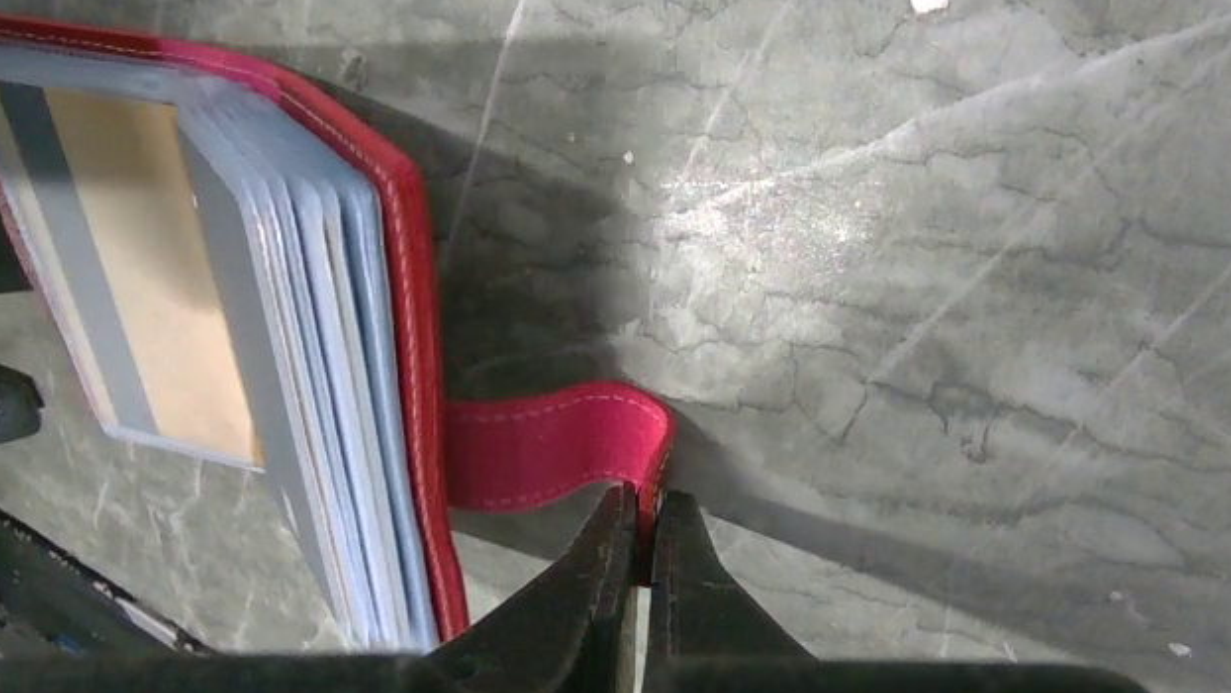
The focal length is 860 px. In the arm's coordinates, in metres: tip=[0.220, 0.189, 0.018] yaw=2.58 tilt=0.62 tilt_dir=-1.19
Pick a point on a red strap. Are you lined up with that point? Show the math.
Red strap: pixel (553, 448)
Spot straight below the gripper: (678, 481)
Offset right in the image ~ -0.023 m
Offset up in the image ~ 0.003 m
Image right, in the arm's axes = (cos(yaw), sin(yaw)) = (cos(2.58), sin(2.58)) = (-0.846, 0.533)
Image up, in the arm's axes = (-sin(yaw), cos(yaw)) = (-0.533, -0.846)
Move = offset right * image right + offset up * image up = -0.023 * (-0.846, 0.533) + 0.003 * (-0.533, -0.846) = (0.018, -0.015) m
Target = tip + move = (0.220, 0.189) + (0.018, -0.015) = (0.238, 0.174) m
Length of the move = sqrt(0.018**2 + (-0.015)**2) = 0.023 m
Lined up (within 0.02 m)? 0.023 >= 0.02, so no
